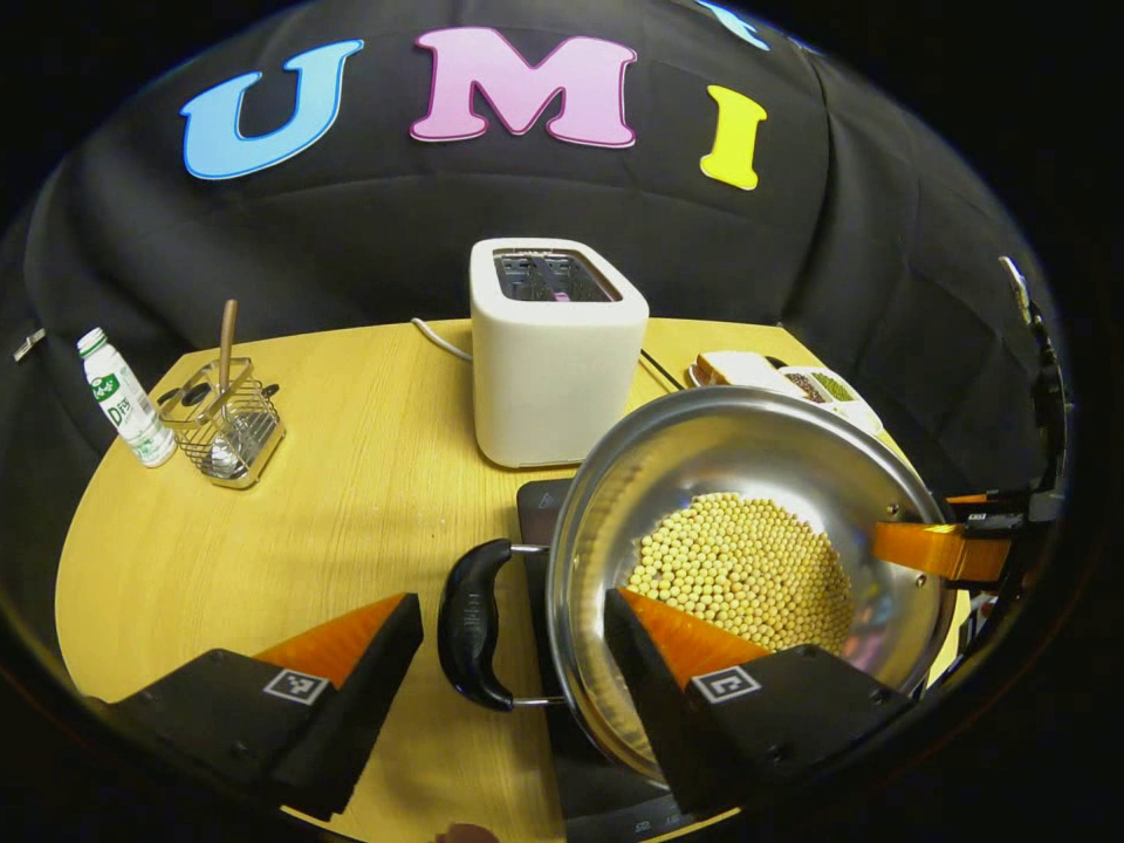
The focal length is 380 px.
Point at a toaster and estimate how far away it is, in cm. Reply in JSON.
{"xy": [555, 306], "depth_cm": 22.6}
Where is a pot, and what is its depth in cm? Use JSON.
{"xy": [742, 440], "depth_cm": 23.2}
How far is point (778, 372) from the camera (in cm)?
37.5
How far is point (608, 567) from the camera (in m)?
0.20
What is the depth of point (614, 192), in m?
0.53
